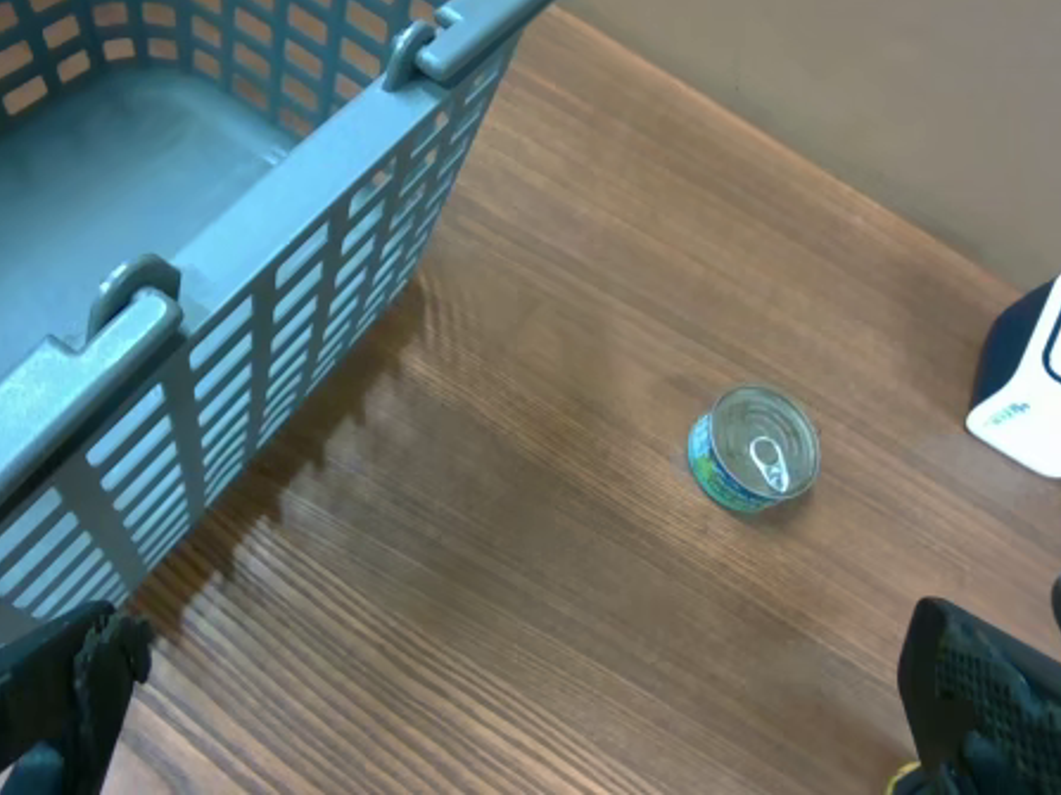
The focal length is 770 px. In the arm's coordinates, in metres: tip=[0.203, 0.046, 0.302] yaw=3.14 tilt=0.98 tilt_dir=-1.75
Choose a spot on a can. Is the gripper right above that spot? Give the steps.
Can: at (751, 442)
Where the gripper would land: (344, 747)
Gap right in the picture ≈ 0.225 m
Gap up in the picture ≈ 0.171 m
Picture right, in the arm's axes = (cos(yaw), sin(yaw)) = (cos(3.14), sin(3.14)) = (-1.000, 0.002)
Picture up, in the arm's axes = (-sin(yaw), cos(yaw)) = (-0.002, -1.000)
Move = gap right × picture right + gap up × picture up = 0.225 × (-1.000, 0.002) + 0.171 × (-0.002, -1.000) = (-0.225, -0.171) m
Goal = tip + move = (0.203, 0.046) + (-0.225, -0.171) = (-0.022, -0.125) m
Length of the move = √((-0.225)² + (-0.171)²) = 0.283 m
Lined up (within 0.02 m)? 0.283 ≥ 0.02, so no
